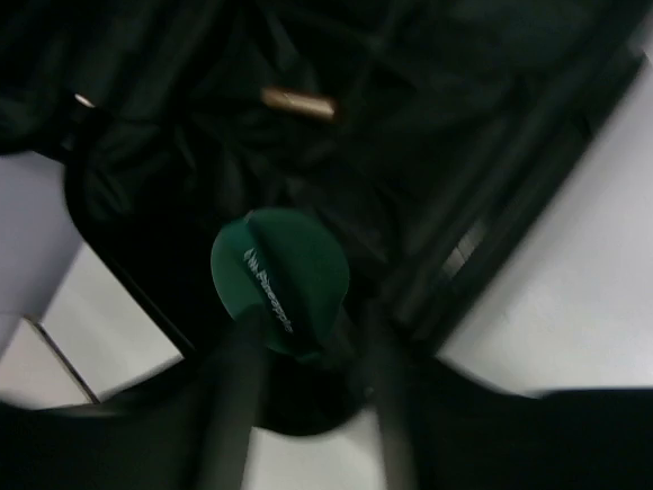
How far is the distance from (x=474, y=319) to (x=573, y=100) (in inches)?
6.63

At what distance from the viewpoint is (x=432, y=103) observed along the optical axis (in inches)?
14.76

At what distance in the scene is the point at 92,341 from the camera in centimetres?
52.3

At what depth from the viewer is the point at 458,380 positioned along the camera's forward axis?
0.081 meters

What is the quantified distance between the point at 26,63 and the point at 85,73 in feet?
0.183

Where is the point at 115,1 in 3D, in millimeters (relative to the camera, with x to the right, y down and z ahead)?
(-195, -225, 414)

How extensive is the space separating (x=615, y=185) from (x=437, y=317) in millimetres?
181

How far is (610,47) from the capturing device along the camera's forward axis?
259 mm

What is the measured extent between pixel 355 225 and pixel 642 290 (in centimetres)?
21.3

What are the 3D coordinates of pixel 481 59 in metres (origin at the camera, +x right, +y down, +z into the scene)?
(0.128, -0.154, 0.367)

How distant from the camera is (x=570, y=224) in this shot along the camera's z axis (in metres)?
0.329

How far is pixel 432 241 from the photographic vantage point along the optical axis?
0.300 meters

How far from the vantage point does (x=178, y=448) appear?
2.40 inches

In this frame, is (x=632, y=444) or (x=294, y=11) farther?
(x=294, y=11)

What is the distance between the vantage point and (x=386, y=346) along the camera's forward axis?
10.2 centimetres

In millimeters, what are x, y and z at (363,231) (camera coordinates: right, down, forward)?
(30, -11, 368)

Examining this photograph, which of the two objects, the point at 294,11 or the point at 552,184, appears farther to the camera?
the point at 294,11

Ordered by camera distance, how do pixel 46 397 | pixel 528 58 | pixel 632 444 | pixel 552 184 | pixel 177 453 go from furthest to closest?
pixel 46 397 > pixel 528 58 > pixel 552 184 > pixel 177 453 > pixel 632 444

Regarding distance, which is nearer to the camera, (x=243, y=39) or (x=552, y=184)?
(x=552, y=184)

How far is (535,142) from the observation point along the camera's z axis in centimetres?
27.1

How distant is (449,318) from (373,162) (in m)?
0.176

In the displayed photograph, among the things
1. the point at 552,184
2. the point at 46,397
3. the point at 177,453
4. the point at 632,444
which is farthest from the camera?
the point at 46,397

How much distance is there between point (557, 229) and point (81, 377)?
52.6 centimetres
